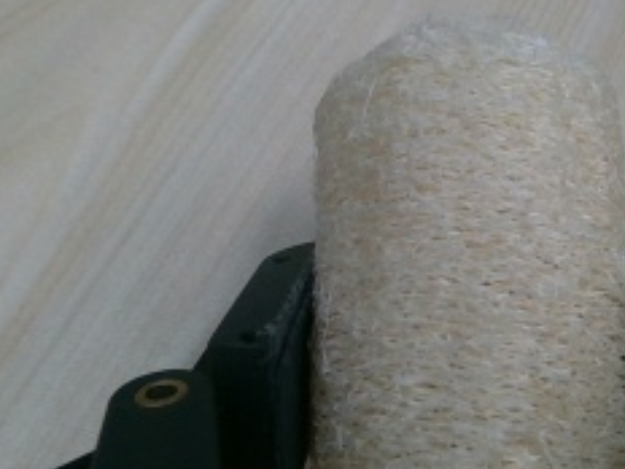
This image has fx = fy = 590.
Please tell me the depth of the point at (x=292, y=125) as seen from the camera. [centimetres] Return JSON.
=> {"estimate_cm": 13.9}
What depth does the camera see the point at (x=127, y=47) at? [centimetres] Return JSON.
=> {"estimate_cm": 15.2}
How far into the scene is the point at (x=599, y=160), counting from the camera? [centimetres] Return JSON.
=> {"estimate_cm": 6.7}
